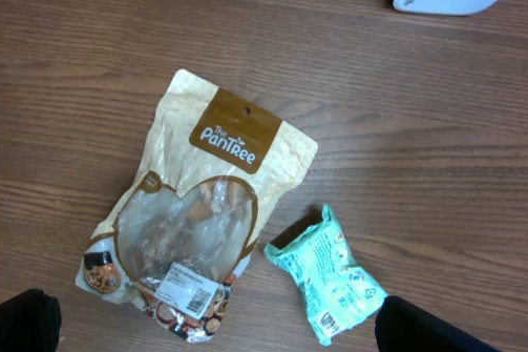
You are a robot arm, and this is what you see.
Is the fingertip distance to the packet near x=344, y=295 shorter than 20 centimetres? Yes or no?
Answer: no
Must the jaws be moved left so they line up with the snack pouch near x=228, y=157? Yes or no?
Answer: no
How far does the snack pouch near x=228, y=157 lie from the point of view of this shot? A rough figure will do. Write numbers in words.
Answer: thirty-one centimetres
